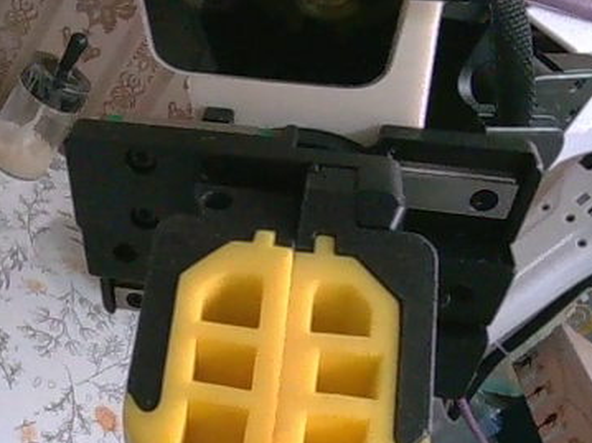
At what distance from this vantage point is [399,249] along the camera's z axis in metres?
0.12

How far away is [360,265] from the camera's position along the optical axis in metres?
0.12

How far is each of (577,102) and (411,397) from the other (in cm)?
20.9

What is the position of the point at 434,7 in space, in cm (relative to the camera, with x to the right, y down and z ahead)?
(2.3, -3.6, 11.5)

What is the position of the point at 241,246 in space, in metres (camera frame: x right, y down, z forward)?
(-0.010, 0.005, 0.119)

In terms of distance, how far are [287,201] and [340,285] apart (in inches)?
1.01

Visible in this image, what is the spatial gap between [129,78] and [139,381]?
66.1cm

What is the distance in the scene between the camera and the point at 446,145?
14.6 centimetres

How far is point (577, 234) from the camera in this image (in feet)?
1.45

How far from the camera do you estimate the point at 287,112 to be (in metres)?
0.15

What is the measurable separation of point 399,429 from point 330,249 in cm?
3.5

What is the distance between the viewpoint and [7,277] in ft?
1.64

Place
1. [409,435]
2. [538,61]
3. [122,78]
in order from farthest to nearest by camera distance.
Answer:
1. [122,78]
2. [538,61]
3. [409,435]

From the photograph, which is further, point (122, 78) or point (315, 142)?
point (122, 78)

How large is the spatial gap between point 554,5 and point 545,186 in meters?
0.16

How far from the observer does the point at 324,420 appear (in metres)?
0.10

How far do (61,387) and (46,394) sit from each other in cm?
1.5

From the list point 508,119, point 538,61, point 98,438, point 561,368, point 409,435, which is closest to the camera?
point 409,435

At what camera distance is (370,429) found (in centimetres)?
10.3

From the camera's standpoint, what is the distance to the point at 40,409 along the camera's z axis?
16.65 inches

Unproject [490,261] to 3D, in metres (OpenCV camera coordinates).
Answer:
(0.044, 0.009, 0.152)

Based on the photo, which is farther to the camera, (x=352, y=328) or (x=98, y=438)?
(x=98, y=438)

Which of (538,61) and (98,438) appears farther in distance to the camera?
(98,438)
